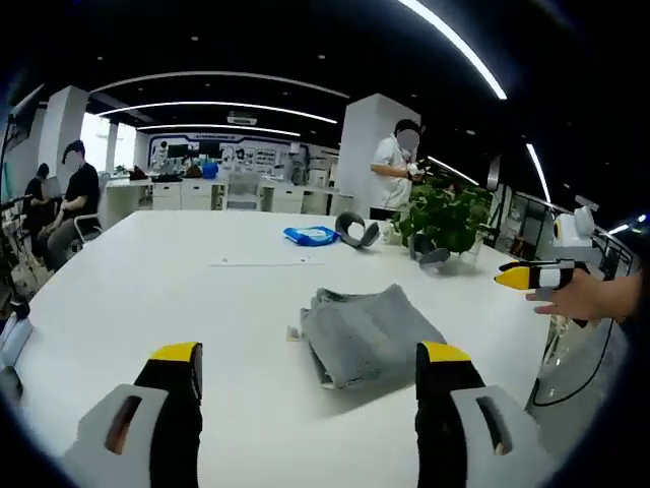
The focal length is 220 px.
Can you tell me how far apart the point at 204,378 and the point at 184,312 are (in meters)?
0.136

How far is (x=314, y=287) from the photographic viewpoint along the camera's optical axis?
0.447 meters

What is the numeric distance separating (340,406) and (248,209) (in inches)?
103.88

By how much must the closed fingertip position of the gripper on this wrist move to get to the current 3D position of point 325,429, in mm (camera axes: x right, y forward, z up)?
(10, 36, -133)

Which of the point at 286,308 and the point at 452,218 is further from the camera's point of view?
the point at 452,218

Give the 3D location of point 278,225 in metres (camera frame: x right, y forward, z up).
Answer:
(-0.163, 0.879, 0.091)

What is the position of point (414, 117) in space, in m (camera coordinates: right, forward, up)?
(1.771, 3.144, 2.380)

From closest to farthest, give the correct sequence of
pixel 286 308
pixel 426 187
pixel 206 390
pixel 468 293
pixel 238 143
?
pixel 206 390, pixel 286 308, pixel 468 293, pixel 426 187, pixel 238 143

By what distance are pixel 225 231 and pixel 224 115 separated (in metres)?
6.076

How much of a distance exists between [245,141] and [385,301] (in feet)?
20.994

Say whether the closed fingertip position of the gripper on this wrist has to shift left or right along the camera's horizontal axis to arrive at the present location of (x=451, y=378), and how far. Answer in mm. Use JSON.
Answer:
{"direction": "right", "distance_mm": 59}

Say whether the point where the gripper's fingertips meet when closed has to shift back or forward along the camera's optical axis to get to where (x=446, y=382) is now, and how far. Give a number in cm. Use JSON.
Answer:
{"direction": "back", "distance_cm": 6.1}

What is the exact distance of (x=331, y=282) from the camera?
0.479 m

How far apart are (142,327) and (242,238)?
1.519 feet

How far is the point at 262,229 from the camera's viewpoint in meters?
0.791

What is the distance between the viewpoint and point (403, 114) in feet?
10.046

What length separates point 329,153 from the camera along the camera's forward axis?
20.607 feet

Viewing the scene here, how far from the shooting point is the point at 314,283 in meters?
0.462

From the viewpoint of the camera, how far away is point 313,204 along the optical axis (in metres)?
4.496

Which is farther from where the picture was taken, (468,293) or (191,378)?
(468,293)

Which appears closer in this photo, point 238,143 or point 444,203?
point 444,203

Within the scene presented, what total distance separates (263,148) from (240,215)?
18.431 feet

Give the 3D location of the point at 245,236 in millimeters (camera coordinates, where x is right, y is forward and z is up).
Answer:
(-240, 682, 36)

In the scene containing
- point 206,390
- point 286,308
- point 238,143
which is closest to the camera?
point 206,390

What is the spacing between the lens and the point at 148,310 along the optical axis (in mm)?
259

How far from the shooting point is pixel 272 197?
2.695 metres

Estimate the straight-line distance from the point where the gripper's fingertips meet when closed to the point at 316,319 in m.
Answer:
0.181
